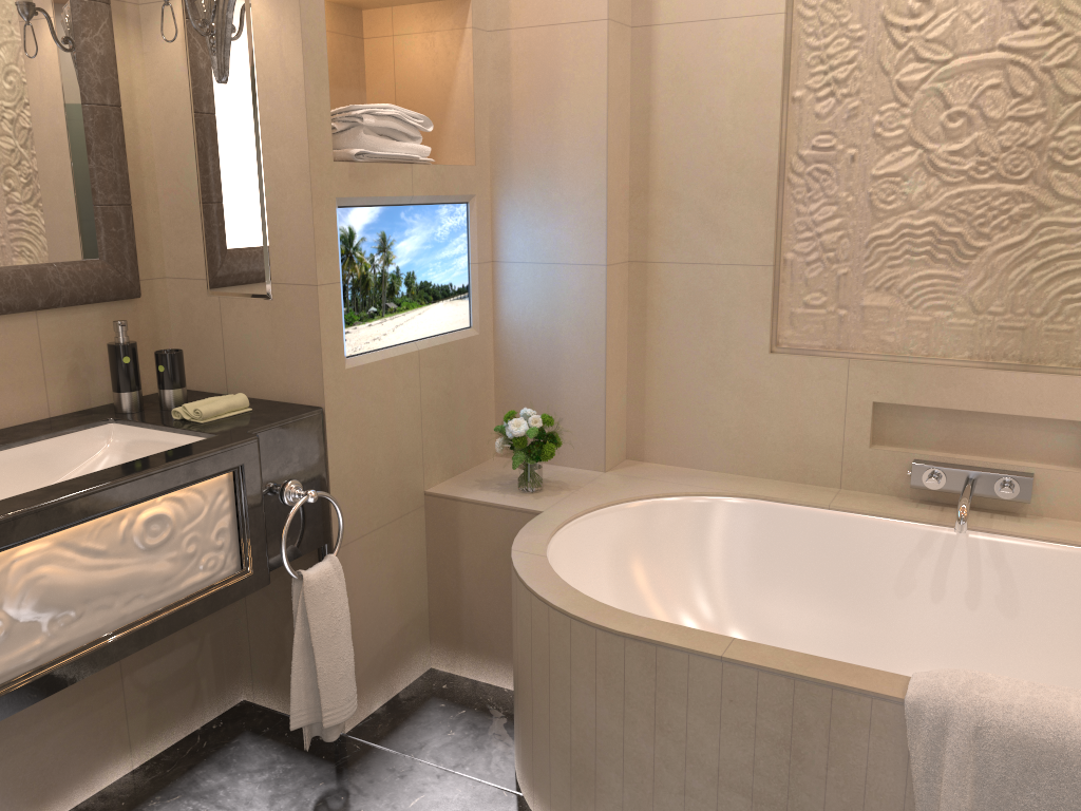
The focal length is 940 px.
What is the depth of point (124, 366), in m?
2.11
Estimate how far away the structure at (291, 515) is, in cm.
210.6
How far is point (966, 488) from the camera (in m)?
2.25
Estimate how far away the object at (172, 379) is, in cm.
217.2
